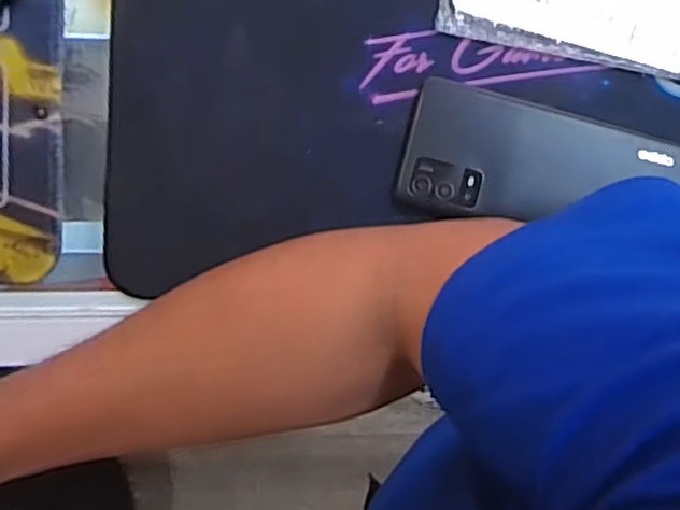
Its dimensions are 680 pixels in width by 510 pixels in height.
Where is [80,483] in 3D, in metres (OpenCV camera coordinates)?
(-0.415, 0.387, 1.369)

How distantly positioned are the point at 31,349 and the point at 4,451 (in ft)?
0.20

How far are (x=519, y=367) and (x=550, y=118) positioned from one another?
7.88 inches

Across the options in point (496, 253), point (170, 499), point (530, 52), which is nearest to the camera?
point (496, 253)

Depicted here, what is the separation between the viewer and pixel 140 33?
16.00 inches

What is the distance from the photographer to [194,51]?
1.331ft

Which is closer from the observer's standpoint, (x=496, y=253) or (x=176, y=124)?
(x=496, y=253)

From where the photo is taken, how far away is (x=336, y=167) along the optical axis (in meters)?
0.40

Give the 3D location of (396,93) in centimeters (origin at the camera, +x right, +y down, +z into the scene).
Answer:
(3.3, -9.0, 39.0)

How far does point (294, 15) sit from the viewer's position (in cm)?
39.7

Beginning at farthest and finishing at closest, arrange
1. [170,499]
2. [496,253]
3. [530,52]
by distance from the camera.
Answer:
[170,499]
[530,52]
[496,253]

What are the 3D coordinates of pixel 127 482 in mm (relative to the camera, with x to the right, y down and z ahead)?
(-374, 428, 1494)

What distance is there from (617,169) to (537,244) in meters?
0.14

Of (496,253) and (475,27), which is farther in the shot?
(475,27)

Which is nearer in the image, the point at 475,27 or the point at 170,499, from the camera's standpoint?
the point at 475,27

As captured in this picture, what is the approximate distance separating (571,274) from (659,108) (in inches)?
7.63

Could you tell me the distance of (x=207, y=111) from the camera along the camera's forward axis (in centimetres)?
40.9

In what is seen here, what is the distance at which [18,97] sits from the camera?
417 mm

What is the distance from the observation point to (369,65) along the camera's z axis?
1.285 feet

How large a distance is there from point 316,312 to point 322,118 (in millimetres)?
129

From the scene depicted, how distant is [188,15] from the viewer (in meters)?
0.40

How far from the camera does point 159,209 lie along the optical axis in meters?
0.41

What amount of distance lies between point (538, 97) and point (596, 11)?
0.06 meters
